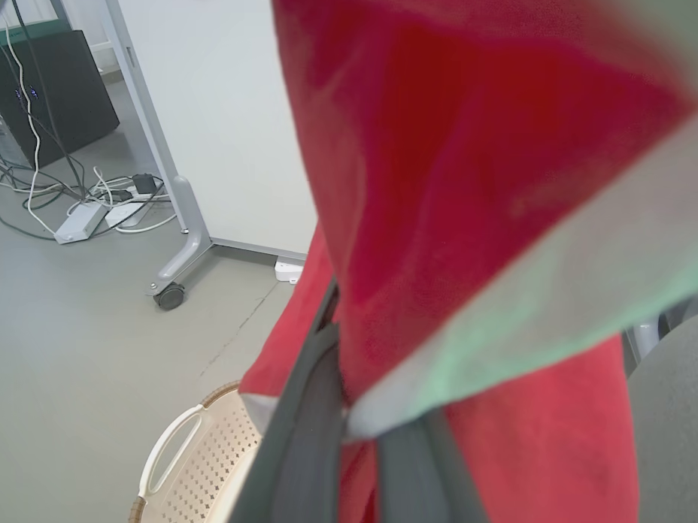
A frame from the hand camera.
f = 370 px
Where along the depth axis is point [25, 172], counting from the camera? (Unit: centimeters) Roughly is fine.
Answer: Around 149 cm.
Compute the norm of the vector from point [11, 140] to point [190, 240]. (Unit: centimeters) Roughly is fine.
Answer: Somewhere around 117 cm.
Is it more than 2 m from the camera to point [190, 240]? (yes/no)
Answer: no
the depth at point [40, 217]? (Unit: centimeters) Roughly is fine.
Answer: Roughly 122 cm from the viewpoint.
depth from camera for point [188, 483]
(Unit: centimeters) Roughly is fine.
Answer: Roughly 47 cm from the viewpoint.
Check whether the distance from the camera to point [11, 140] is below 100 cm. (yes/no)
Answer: no
